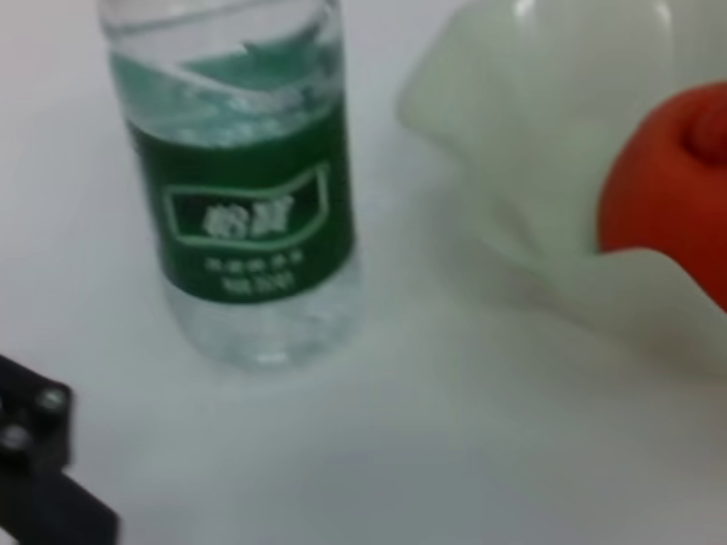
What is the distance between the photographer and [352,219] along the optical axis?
1.007ft

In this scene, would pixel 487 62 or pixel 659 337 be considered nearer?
pixel 659 337

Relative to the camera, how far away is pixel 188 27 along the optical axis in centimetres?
25.0

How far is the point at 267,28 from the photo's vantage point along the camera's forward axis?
0.25 metres

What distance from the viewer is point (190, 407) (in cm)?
30.7

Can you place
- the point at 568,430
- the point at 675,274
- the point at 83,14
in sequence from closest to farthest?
the point at 675,274, the point at 568,430, the point at 83,14

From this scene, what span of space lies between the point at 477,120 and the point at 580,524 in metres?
0.14

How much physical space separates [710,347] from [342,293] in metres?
0.10

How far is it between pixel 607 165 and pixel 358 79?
0.12 meters

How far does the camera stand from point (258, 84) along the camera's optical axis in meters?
0.26

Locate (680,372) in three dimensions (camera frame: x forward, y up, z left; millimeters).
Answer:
(306, -29, -92)

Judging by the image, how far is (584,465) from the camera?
282 mm

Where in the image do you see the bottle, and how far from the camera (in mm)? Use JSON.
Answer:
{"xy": [239, 167], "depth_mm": 268}

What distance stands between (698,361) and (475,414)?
0.07 m

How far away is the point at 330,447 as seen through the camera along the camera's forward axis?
11.49 inches

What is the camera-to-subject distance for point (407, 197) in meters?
0.38

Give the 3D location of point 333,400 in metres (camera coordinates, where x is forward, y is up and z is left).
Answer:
(0.306, -0.037, 0.009)

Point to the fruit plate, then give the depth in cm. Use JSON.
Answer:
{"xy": [510, 134], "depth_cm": 36.3}

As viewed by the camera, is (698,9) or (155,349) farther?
(698,9)
